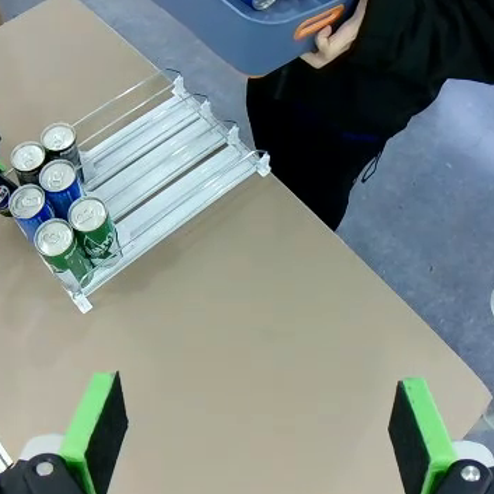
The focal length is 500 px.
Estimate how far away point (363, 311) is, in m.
0.74
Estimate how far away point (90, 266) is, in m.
0.70
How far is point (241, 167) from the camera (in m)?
0.82
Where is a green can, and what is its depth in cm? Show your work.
Position in the image: (90, 220)
Endpoints: (76, 239), (112, 223)
Size in the image = √((112 − 76)² + (239 − 223)²) = 39 px
Actual size ≈ 5.2 cm
Depth = focal length × actual size ÷ size in the image = 500 × 5.2 ÷ 39 = 66.7 cm
